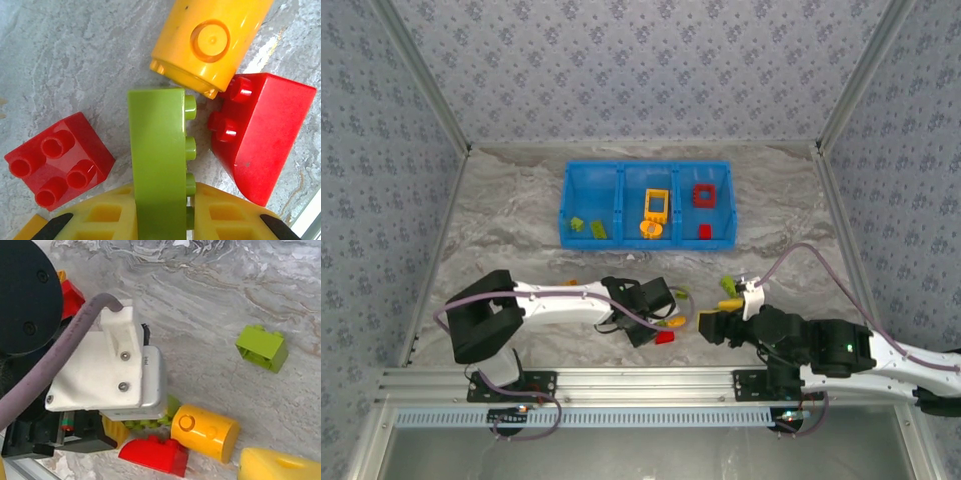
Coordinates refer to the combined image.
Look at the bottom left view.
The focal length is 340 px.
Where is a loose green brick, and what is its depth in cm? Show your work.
Position in the image: (262, 347)
Edge pixels: (239, 335), (286, 357)
Apparent size = sqrt((286 - 239)^2 + (357 - 335)^2) = 52 px
Actual size: about 4.1 cm
Depth = focal length * actual size / apparent size = 340 * 4.1 / 52 = 26.8 cm
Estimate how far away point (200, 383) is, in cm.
30.5
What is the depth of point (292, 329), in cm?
28.5
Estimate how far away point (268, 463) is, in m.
0.079
